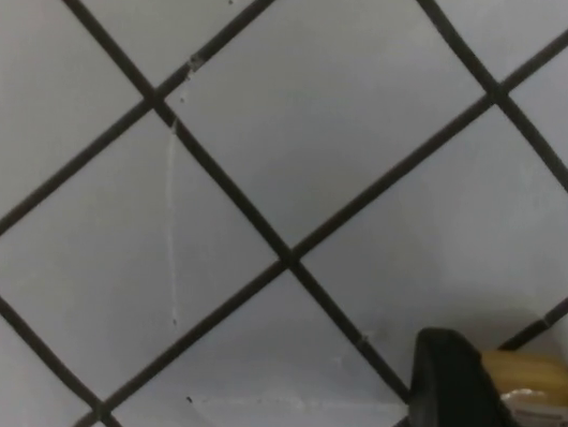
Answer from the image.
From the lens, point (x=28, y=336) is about 16.6cm away.
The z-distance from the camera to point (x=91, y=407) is 16.6cm.
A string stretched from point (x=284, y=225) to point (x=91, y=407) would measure 6.9cm.
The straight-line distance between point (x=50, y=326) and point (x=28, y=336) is 0.7cm.
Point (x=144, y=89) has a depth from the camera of 15.8cm.
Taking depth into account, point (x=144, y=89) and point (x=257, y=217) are 4.2cm apart.
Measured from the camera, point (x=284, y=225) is 15.9cm away.
